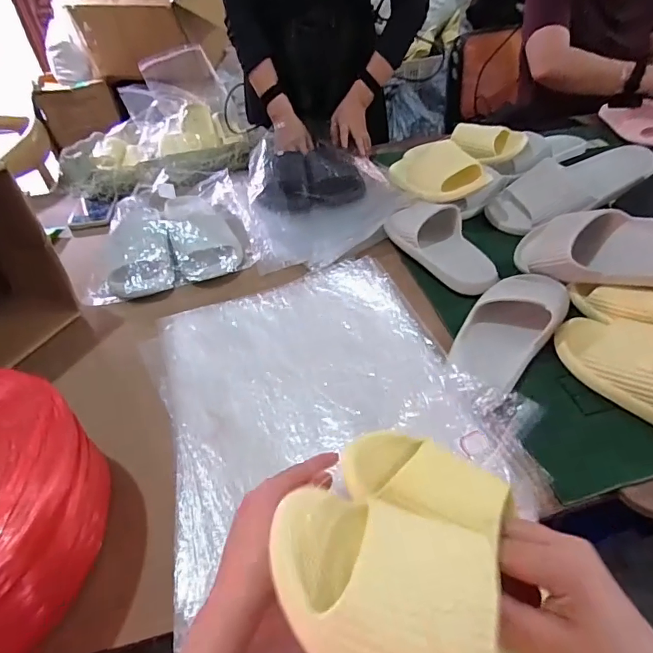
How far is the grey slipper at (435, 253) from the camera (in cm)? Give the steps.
Edges: (403, 208), (495, 283)
Real span parallel to the image plane ≈ 19.8 cm
Span in the image = sqrt((495 - 403)^2 + (283 - 208)^2) = 119 px
Focal length ≈ 460 px
Distance from the camera = focal length * real span / span in the image = 460 * 19.8 / 119 = 76.5 cm
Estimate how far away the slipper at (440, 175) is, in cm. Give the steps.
Edges: (388, 172), (489, 172)
Real span parallel to the image plane ≈ 20.0 cm
Span in the image = 489 - 388 = 101 px
Distance from the camera = focal length * real span / span in the image = 460 * 20.0 / 101 = 91.1 cm
